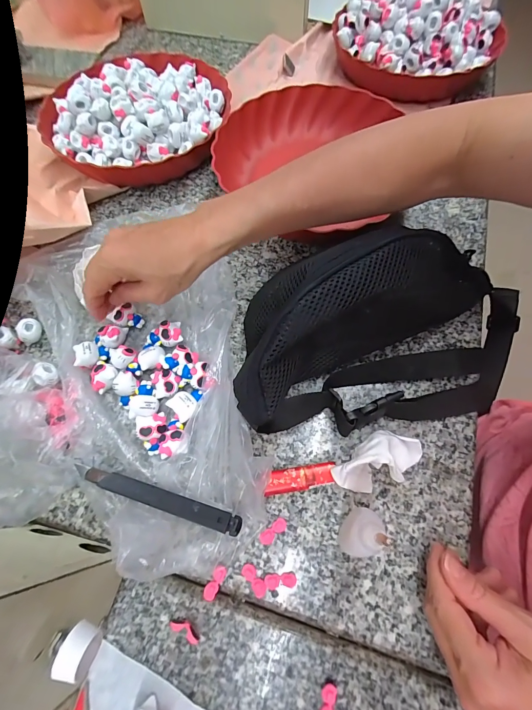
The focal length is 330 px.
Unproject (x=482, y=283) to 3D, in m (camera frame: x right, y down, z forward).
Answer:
(0.218, -0.071, 0.330)

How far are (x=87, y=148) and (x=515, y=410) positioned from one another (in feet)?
2.07

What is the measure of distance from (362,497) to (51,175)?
1.741ft

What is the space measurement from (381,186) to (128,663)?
0.40m

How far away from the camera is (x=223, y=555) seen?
265 millimetres

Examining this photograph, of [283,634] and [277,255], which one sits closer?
[283,634]

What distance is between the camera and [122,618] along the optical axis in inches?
9.79

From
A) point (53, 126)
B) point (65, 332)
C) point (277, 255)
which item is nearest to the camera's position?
point (65, 332)

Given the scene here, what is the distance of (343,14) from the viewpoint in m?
0.50

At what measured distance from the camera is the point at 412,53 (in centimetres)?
44.5

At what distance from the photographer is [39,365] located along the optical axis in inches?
12.48

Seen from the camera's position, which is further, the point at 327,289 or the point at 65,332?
the point at 65,332

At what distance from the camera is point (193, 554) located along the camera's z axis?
0.26 meters

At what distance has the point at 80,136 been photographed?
0.41 metres

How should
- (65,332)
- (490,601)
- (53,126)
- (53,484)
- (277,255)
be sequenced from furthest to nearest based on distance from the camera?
1. (53,126)
2. (277,255)
3. (65,332)
4. (53,484)
5. (490,601)

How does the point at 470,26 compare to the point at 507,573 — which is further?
the point at 470,26

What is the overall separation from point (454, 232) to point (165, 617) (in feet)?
1.57

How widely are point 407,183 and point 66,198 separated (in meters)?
0.41

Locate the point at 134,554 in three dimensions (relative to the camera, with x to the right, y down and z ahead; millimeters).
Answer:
(-93, 141, 232)

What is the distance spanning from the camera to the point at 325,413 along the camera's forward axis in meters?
0.31

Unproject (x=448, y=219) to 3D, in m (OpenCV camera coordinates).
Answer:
(0.222, -0.165, 0.399)

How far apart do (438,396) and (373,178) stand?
193 millimetres

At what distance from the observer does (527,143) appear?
20.6 cm
